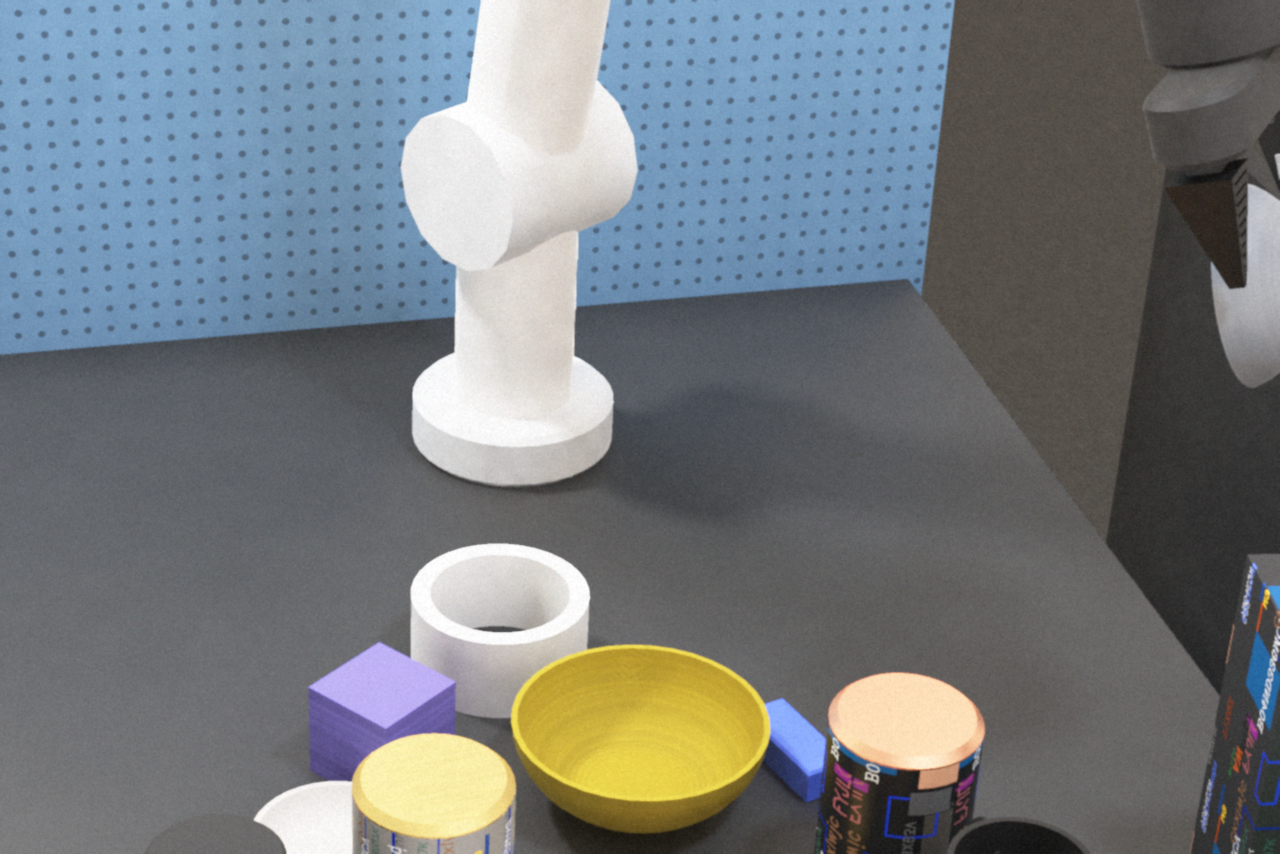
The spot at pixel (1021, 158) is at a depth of 4.2 m.
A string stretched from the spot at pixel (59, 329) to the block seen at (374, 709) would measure 0.5 m.
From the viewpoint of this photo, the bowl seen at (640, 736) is 1.4 m away.
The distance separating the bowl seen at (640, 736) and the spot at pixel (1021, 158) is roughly 2.9 m.
